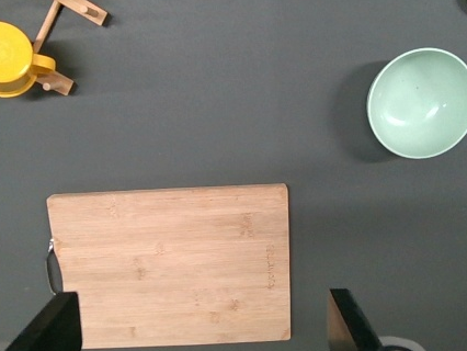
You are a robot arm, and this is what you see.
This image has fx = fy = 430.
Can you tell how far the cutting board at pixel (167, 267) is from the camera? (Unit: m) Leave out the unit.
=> 0.601
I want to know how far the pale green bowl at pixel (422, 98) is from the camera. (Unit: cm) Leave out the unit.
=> 55.2
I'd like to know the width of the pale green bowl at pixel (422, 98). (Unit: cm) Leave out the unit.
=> 13.4
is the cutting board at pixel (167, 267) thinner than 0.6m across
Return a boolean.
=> true
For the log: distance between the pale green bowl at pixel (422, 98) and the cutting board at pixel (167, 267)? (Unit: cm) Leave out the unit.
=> 41.5
